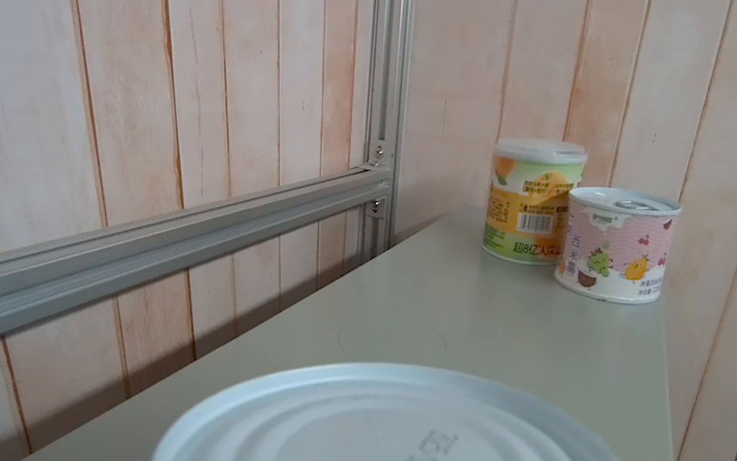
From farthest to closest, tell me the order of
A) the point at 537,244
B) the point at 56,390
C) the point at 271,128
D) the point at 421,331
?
the point at 271,128, the point at 537,244, the point at 56,390, the point at 421,331

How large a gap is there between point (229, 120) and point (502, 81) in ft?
1.010

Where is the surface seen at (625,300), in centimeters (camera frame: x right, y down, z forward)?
(18.1, 4.7, 34.1)

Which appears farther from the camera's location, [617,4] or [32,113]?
[617,4]

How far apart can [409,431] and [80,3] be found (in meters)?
0.332

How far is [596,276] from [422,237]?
16.0 cm

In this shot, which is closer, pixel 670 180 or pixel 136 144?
pixel 136 144

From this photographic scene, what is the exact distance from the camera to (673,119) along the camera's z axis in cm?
50.0

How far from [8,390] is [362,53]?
0.447 meters

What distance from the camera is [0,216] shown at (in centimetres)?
28.9

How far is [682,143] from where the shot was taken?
0.500m

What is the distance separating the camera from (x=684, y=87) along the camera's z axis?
0.492m

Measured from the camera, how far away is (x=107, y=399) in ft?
1.194

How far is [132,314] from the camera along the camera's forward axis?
0.375 m

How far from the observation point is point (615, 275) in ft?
1.109

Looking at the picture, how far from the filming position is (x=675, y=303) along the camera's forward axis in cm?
52.6

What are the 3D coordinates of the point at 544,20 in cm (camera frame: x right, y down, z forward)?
(18.6, -20.3, 53.8)

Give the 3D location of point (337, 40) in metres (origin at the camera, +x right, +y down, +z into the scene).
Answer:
(-0.032, -0.183, 0.541)

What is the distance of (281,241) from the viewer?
516 millimetres

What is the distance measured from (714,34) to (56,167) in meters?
0.556

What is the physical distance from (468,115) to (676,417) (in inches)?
15.88

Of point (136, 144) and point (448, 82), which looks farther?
point (448, 82)

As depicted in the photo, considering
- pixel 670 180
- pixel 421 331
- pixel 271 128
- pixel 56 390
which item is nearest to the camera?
pixel 421 331
